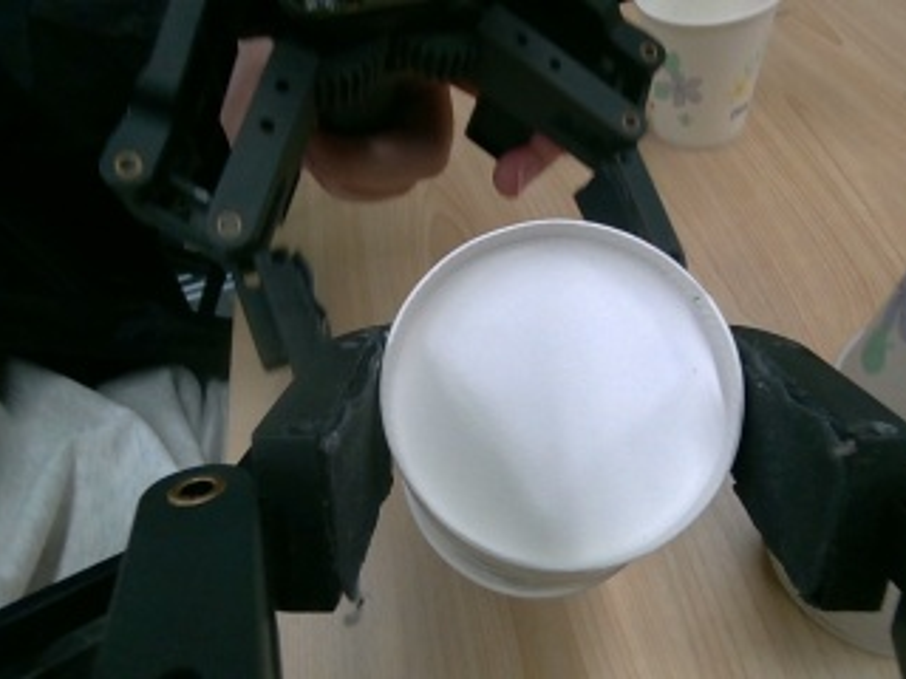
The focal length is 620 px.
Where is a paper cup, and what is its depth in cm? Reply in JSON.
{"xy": [562, 397], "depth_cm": 8.9}
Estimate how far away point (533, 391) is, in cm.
9.0
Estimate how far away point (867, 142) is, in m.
0.34
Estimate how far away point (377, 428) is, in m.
0.09
